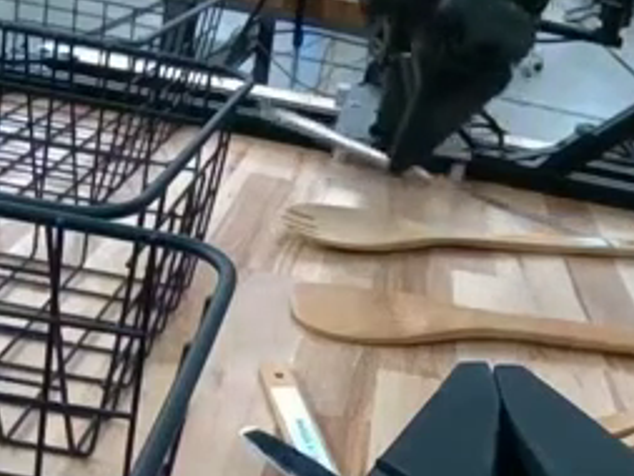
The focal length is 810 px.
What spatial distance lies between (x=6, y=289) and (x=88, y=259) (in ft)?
0.192

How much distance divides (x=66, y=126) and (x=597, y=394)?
50.8 cm

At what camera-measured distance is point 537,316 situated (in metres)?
0.509

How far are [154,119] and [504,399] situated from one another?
718 millimetres

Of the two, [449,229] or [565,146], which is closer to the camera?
[449,229]

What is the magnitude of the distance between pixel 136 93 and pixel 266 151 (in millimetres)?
158

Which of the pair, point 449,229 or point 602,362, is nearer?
point 602,362

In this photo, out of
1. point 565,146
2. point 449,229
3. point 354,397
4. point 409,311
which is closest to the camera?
point 354,397

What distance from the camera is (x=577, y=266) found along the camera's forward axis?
2.054 feet

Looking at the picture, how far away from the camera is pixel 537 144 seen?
835 mm

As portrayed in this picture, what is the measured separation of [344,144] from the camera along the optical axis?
0.777 metres

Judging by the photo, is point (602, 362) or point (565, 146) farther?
point (565, 146)

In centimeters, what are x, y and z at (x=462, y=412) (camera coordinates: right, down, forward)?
(1.6, 1.9, 8.8)

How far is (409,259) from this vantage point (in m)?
0.588

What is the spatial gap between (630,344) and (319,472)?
0.866 feet

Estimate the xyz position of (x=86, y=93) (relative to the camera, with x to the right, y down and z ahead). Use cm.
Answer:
(-21.9, -13.8, 82.4)

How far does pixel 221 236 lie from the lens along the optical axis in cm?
57.5

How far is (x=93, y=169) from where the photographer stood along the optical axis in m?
0.633

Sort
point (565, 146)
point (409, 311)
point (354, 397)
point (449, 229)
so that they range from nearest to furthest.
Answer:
point (354, 397) → point (409, 311) → point (449, 229) → point (565, 146)

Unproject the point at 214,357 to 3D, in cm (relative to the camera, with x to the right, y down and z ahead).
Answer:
(-5.1, 6.1, 42.2)

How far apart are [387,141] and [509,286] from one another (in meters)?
0.241

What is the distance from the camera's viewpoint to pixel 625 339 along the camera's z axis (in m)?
0.500

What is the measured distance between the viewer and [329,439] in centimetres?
36.3
